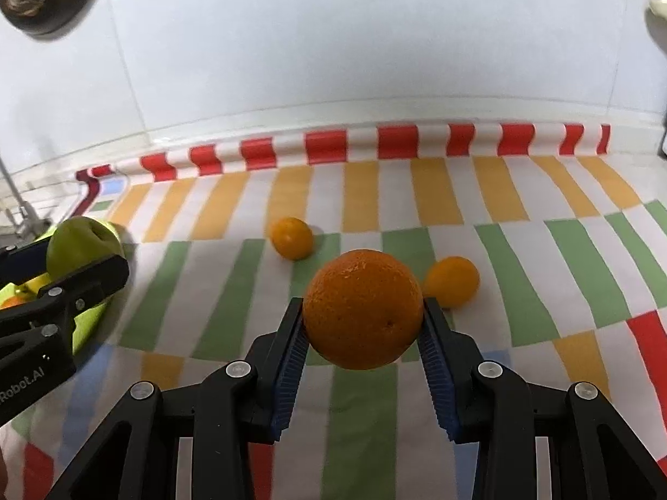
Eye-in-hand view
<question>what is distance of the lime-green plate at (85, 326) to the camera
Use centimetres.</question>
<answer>18.2 cm</answer>
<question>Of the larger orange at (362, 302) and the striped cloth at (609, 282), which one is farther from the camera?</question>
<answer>the striped cloth</answer>
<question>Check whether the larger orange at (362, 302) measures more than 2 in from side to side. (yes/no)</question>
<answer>no</answer>
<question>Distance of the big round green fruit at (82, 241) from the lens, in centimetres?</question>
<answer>12.1 cm</answer>
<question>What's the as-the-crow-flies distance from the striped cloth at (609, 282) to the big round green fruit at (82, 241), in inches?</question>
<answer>13.7 in</answer>
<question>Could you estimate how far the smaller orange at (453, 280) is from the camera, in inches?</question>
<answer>7.9 in</answer>
